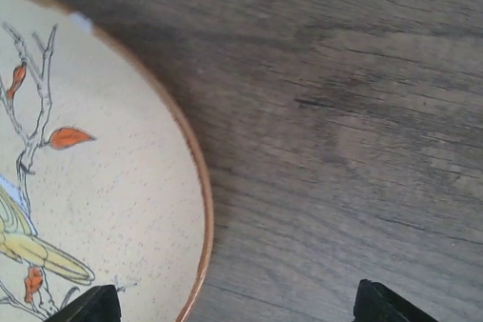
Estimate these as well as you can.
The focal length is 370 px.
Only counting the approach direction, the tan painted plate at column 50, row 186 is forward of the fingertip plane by 0.085 meters.
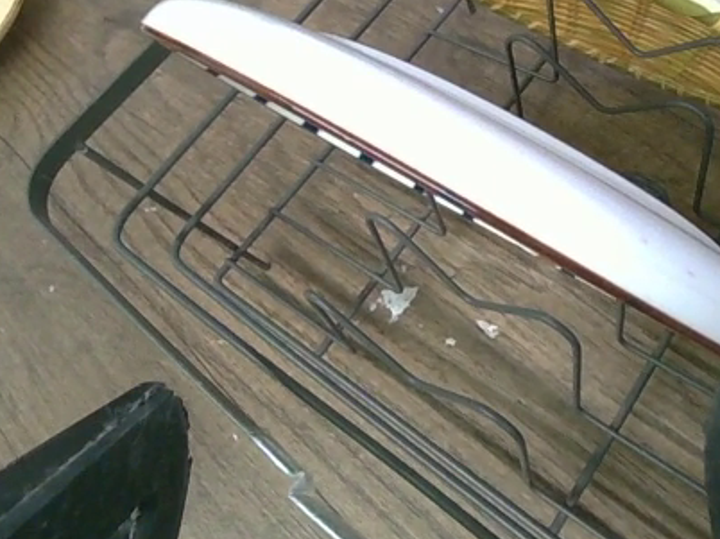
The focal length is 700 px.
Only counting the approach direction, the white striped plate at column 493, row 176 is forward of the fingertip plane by 0.025 meters.
